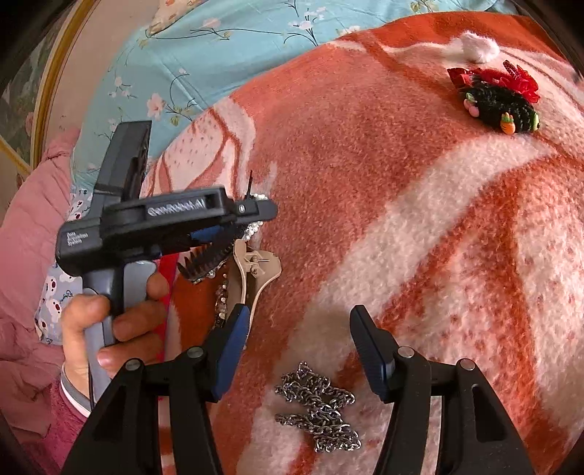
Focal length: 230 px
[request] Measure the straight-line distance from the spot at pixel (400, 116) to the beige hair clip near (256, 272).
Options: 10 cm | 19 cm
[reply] 19 cm
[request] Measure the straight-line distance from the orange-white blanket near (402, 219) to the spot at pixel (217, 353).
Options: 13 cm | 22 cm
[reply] 13 cm
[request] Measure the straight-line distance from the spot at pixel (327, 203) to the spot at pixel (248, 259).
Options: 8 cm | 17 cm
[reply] 8 cm
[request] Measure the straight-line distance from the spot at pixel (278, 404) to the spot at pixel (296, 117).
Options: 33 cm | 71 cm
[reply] 33 cm
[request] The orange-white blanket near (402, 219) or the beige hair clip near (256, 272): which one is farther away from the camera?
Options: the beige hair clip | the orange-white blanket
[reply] the beige hair clip
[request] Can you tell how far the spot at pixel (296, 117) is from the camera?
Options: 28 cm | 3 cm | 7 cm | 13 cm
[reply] 28 cm
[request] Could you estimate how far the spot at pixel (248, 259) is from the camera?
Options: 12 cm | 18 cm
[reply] 18 cm
